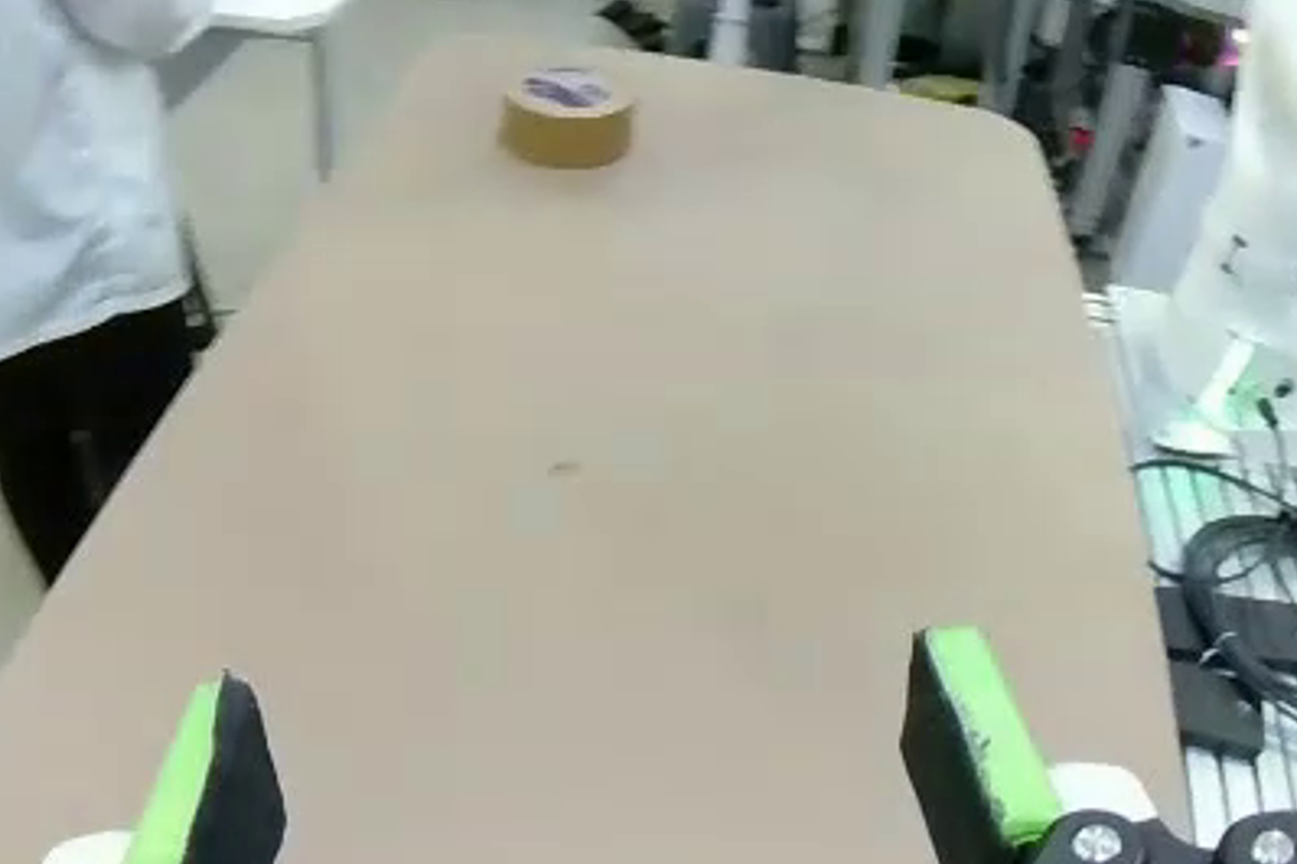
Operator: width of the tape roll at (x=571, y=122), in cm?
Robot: That'd be about 10.2cm.
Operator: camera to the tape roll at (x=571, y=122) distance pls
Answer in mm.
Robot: Maybe 921mm.
